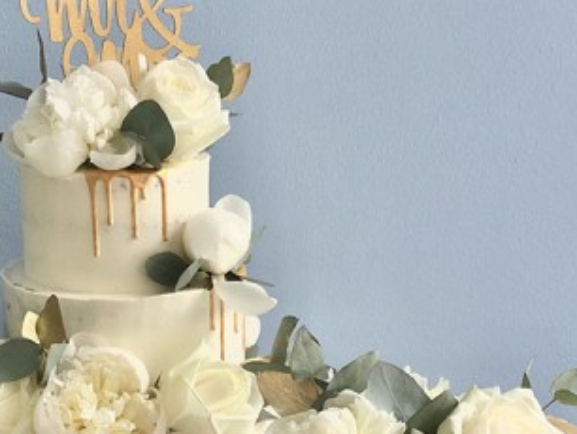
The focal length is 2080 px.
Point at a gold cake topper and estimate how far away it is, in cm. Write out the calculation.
Location: (106, 21)
Edges: (21, 0), (198, 48)
Apparent size = √((198 - 21)² + (48 - 0)²) = 183 px
Actual size ≈ 13.0 cm
Depth = focal length · actual size / apparent size = 2080 · 13.0 / 183 = 147.8 cm
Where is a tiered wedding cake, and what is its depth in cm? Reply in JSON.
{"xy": [119, 321], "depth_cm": 137.1}
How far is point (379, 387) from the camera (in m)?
1.171
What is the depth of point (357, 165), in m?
1.543
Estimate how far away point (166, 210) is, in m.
1.377
